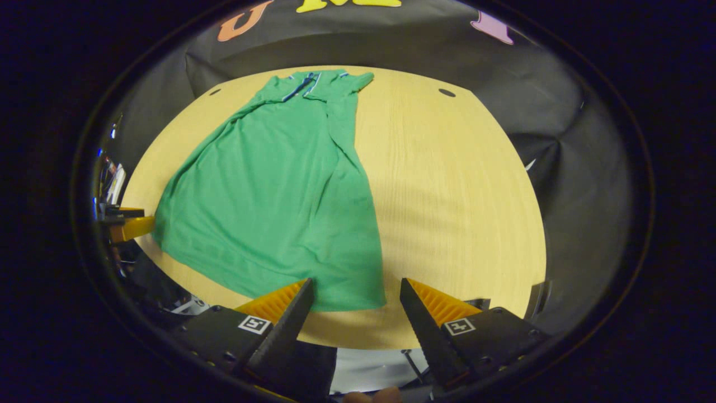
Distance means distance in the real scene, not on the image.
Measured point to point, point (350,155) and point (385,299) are 18.8 cm apart.
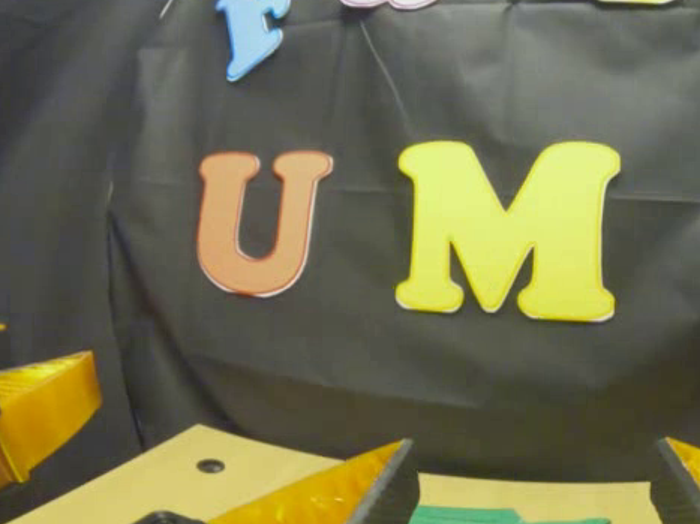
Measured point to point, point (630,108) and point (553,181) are 19.8 cm apart.
